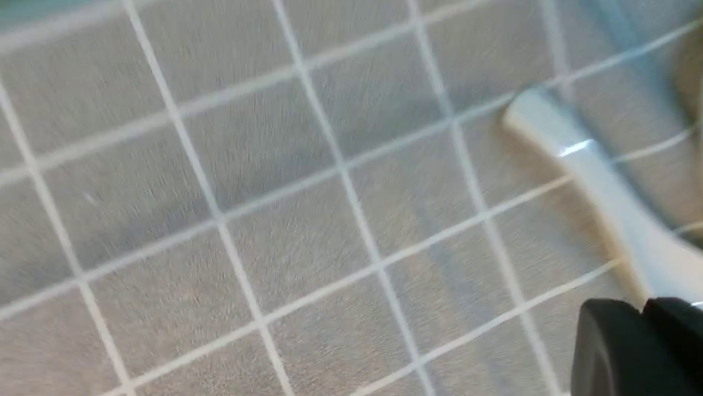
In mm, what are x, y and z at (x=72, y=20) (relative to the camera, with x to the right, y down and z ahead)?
(-92, -59, 227)

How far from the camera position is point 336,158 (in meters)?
0.251

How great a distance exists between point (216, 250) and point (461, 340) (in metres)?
0.099

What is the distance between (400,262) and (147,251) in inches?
3.59

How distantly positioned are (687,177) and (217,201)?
194mm

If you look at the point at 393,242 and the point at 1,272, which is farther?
the point at 393,242

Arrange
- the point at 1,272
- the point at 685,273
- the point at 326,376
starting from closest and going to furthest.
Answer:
the point at 1,272 < the point at 326,376 < the point at 685,273

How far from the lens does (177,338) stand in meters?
0.237

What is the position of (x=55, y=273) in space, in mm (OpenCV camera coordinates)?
(-97, 25, 228)

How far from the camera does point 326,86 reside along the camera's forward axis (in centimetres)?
24.9

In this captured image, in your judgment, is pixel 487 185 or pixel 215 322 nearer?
pixel 215 322

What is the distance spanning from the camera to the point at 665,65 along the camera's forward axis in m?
0.287

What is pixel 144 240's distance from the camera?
0.769ft

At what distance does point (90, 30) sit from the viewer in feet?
0.750

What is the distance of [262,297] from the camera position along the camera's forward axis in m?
0.244

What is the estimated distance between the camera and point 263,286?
24.4cm

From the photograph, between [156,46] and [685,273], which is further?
[685,273]

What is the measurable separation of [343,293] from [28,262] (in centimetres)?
10.6

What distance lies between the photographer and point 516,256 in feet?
0.879

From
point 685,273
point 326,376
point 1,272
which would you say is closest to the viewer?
point 1,272

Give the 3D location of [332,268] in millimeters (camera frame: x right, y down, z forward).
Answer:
(-7, 26, 250)

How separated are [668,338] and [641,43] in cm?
21.9
